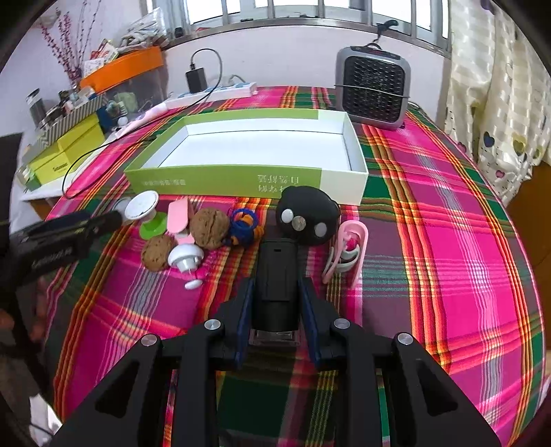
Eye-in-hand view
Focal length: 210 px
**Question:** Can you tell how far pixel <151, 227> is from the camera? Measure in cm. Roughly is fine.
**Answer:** 17

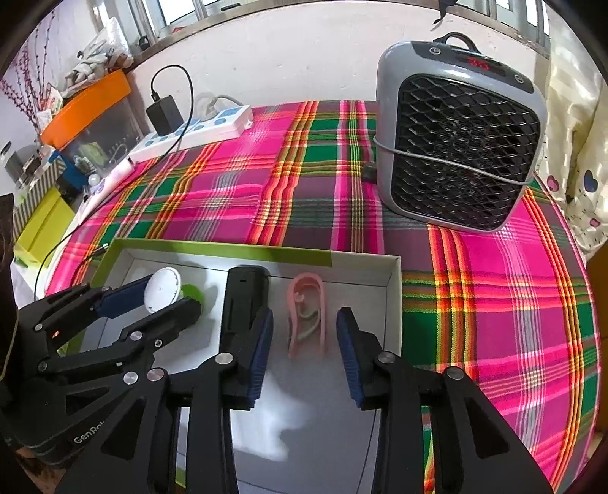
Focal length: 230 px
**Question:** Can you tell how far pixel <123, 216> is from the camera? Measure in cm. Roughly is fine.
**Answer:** 25

